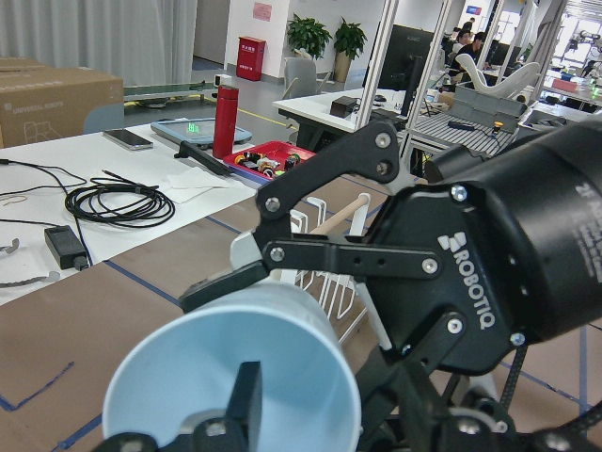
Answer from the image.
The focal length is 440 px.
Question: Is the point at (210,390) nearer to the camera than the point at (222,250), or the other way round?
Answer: the point at (210,390)

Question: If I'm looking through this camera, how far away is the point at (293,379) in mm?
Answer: 193 millimeters

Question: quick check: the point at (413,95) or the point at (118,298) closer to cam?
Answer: the point at (118,298)

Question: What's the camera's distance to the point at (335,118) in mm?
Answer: 2137 millimeters

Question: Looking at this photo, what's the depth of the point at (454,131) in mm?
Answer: 2036 millimeters

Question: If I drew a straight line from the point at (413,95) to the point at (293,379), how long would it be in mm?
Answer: 2333 millimeters

